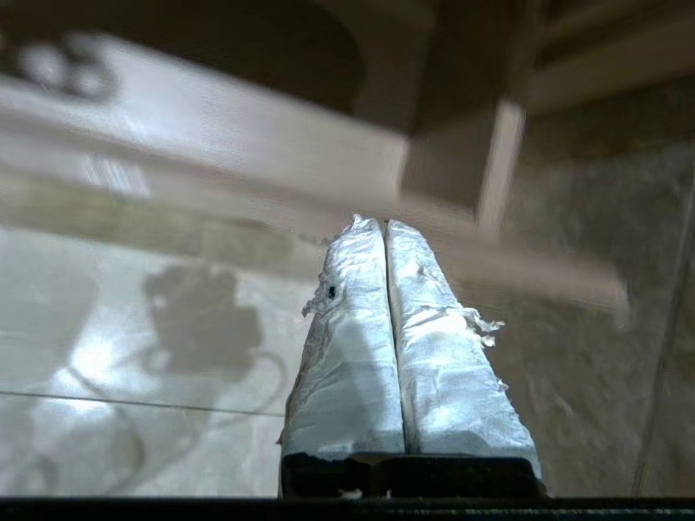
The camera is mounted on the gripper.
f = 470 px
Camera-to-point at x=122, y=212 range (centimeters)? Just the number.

51.7

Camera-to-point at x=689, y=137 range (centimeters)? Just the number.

28.7

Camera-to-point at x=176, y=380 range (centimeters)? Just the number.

55.9

